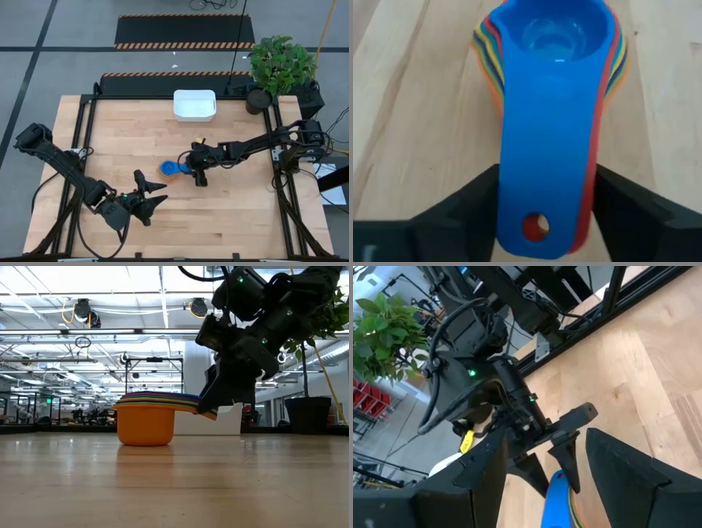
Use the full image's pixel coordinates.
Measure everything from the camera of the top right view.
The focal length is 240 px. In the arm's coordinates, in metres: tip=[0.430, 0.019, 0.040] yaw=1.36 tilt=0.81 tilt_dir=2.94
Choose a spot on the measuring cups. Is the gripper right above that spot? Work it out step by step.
Measuring cups: pixel (551, 109)
Going straight down, the gripper lands at: (544, 172)
Error right in the picture ≈ 0.001 m
Error up in the picture ≈ 0.015 m
Picture right, in the arm's axes = (cos(yaw), sin(yaw)) = (cos(1.36), sin(1.36)) = (0.209, 0.978)
Picture up, in the arm's axes = (-sin(yaw), cos(yaw)) = (-0.978, 0.209)
Move = error right × picture right + error up × picture up = 0.001 × (0.209, 0.978) + 0.015 × (-0.978, 0.209) = (-0.014, 0.004) m
Goal = tip + move = (0.430, 0.019) + (-0.014, 0.004) = (0.416, 0.023) m
Length of the move = √((-0.014)² + 0.004²) = 0.015 m
Lined up (within 0.02 m)? 0.015 < 0.02, so yes
